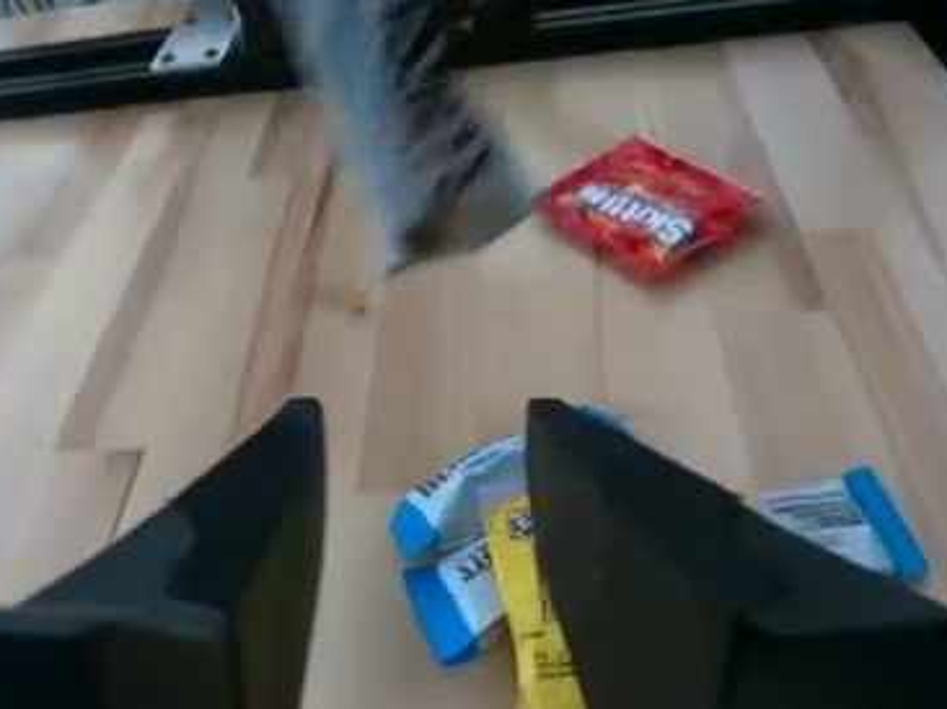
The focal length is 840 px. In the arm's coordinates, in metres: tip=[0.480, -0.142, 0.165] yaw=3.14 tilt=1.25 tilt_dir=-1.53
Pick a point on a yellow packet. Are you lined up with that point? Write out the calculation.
Yellow packet: at (547, 684)
Going straight down, the gripper lands: below the picture
Offset right in the picture ≈ 0.021 m
Offset up in the picture ≈ 0.034 m
Picture right, in the arm's axes = (cos(yaw), sin(yaw)) = (cos(3.14), sin(3.14)) = (-1.000, 0.002)
Picture up, in the arm's axes = (-sin(yaw), cos(yaw)) = (-0.002, -1.000)
Move = offset right × picture right + offset up × picture up = 0.021 × (-1.000, 0.002) + 0.034 × (-0.002, -1.000) = (-0.021, -0.034) m
Goal = tip + move = (0.480, -0.142) + (-0.021, -0.034) = (0.459, -0.176) m
Length of the move = √((-0.021)² + (-0.034)²) = 0.040 m
Lined up (within 0.02 m)? 0.040 ≥ 0.02, so no
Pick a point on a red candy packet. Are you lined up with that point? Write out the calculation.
Red candy packet: at (640, 205)
Going straight down, the gripper lands: below the picture
Offset right in the picture ≈ 0.099 m
Offset up in the picture ≈ 0.238 m
Picture right, in the arm's axes = (cos(yaw), sin(yaw)) = (cos(3.14), sin(3.14)) = (-1.000, 0.002)
Picture up, in the arm's axes = (-sin(yaw), cos(yaw)) = (-0.002, -1.000)
Move = offset right × picture right + offset up × picture up = 0.099 × (-1.000, 0.002) + 0.238 × (-0.002, -1.000) = (-0.099, -0.238) m
Goal = tip + move = (0.480, -0.142) + (-0.099, -0.238) = (0.381, -0.380) m
Length of the move = √((-0.099)² + (-0.238)²) = 0.258 m
Lined up (within 0.02 m)? 0.258 ≥ 0.02, so no
